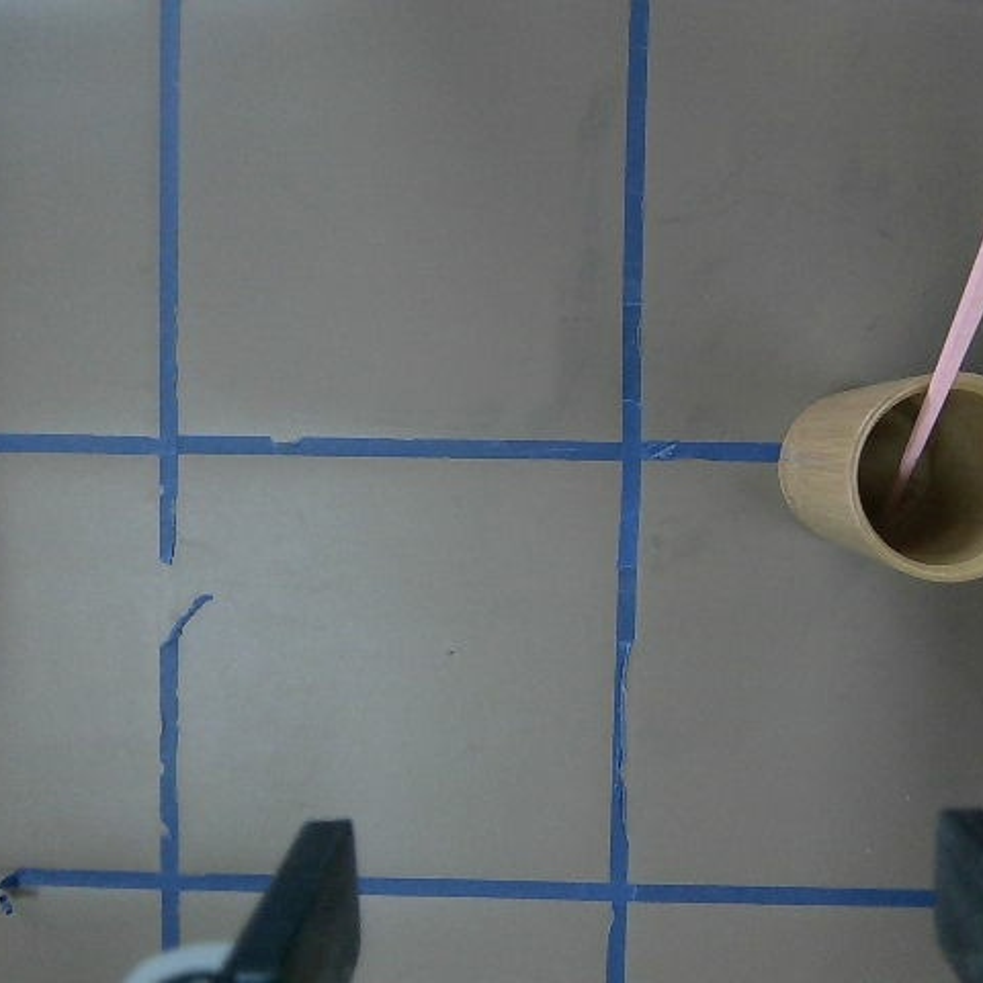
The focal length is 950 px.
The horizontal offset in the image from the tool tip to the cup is 16.9 cm right.
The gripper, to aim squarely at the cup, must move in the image up.
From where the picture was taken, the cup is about 42.5 cm away.
